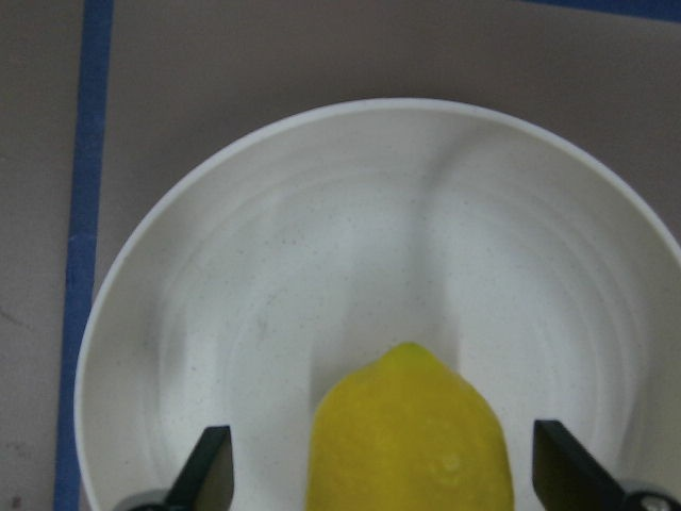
Question: Give me the depth of pixel x=591, y=466. Give it in cm. No need to be exact. Answer in JSON.
Answer: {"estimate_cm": 12}

Question: How far does pixel x=478, y=410 lie from the point of view of this shot in cm? No need to be exact. Answer in JSON.
Answer: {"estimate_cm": 13}

Question: How far off is pixel x=84, y=144 from whoever took this picture in cm? No need to be exact. Answer in JSON.
Answer: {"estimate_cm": 17}

Question: Depth of pixel x=71, y=474 from the viewer in cm? No need to be exact. Answer in JSON.
Answer: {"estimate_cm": 18}

Question: I want to know how far pixel x=71, y=474 is from pixel x=84, y=144. Give it in cm. No need to be exact. Answer in JSON.
Answer: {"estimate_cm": 12}

Question: Pixel x=381, y=332 — depth in cm? No need to be exact. Answer in JSON.
Answer: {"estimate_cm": 17}

